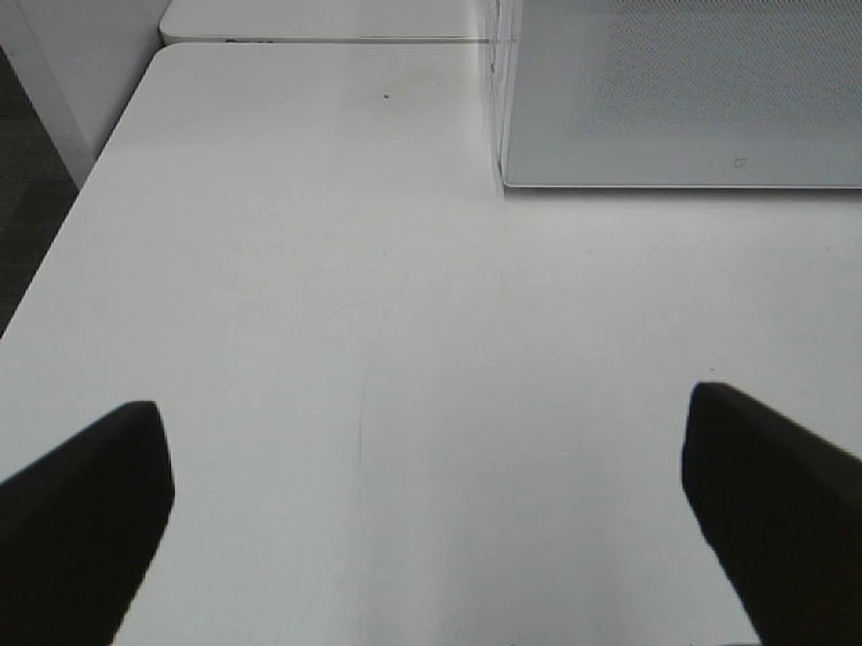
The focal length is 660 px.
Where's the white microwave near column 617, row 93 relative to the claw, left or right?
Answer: Right
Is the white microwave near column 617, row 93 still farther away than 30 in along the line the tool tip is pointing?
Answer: No
